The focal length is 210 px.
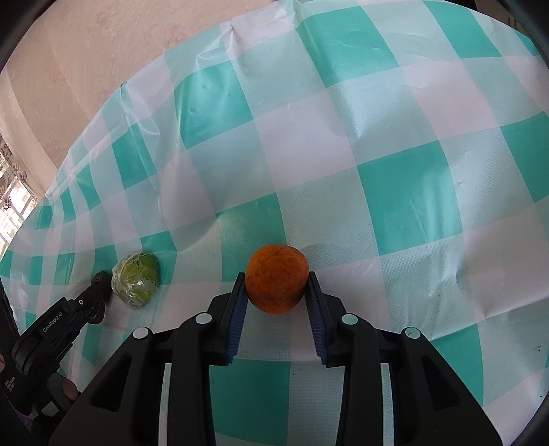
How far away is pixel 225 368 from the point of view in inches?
4.36

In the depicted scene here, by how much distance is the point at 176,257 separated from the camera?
7.32 inches

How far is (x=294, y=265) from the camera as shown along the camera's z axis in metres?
0.104

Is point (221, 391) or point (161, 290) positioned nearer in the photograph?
point (221, 391)

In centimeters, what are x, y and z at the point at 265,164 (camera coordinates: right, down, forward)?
(-0.7, -4.4, 14.3)

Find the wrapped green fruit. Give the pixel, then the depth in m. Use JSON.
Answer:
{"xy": [136, 280], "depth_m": 0.160}

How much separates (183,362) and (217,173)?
0.133 metres

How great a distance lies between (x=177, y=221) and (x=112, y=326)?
0.495 ft

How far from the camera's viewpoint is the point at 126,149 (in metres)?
0.166

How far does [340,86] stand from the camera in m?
0.110

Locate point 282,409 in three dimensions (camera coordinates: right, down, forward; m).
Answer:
(0.004, 0.100, 0.085)

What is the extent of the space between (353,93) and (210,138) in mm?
107

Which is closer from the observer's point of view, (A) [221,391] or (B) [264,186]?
(A) [221,391]

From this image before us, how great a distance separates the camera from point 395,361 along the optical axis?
0.061 meters

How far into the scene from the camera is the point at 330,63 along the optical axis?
0.344ft

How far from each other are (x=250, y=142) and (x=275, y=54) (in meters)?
0.071

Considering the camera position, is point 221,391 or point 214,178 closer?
point 221,391

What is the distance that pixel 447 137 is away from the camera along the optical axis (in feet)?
0.286
